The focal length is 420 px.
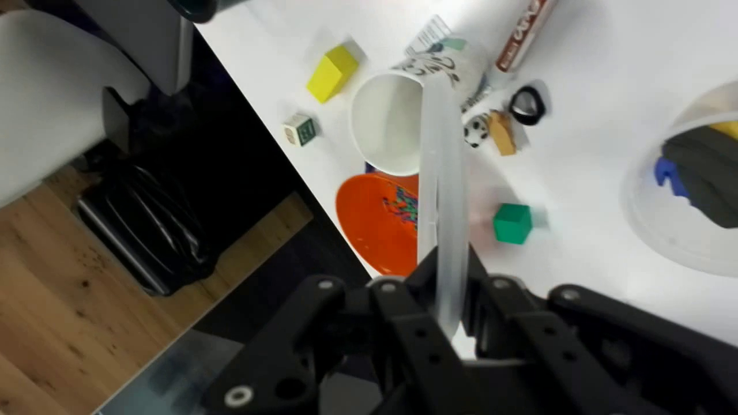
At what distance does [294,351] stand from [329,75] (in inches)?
15.96

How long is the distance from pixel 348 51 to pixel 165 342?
5.767 feet

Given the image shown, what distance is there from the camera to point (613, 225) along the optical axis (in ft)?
1.283

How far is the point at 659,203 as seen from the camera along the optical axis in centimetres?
33.3

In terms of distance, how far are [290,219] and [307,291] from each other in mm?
2165

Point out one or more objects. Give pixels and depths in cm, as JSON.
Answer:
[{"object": "orange bowl", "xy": [372, 225], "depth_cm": 56.4}, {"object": "paper cup", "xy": [387, 121], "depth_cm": 35.5}]

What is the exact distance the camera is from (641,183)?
333 mm

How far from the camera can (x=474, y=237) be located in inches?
20.37

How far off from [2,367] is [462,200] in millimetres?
1960

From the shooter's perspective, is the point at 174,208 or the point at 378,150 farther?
the point at 174,208

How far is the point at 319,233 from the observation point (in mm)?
2376

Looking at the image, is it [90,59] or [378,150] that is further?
[90,59]

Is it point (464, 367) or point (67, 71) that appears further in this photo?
point (67, 71)

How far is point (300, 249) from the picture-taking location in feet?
8.640

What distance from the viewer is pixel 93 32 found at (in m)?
1.316

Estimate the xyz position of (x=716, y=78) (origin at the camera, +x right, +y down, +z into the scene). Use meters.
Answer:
(0.226, -0.087, 0.278)

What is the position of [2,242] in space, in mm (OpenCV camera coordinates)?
(-1326, 115, 1515)

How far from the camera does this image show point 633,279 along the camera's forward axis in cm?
41.6
